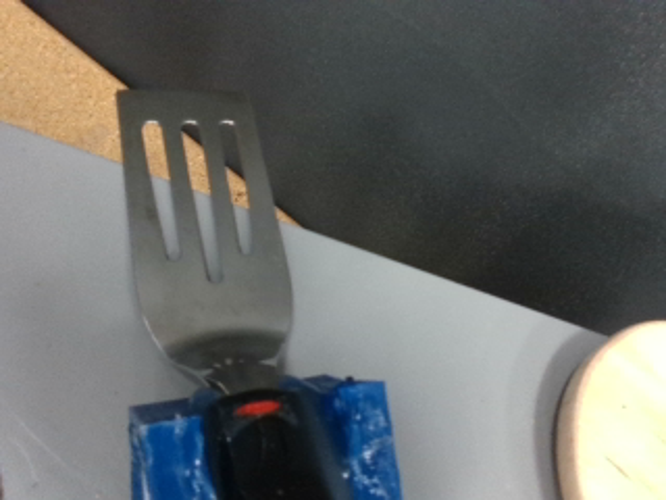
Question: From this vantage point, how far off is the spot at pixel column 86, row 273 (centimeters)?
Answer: 17.0 centimeters

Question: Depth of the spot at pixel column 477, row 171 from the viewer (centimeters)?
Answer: 36.8 centimeters

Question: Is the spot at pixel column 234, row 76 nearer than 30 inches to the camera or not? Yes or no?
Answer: yes

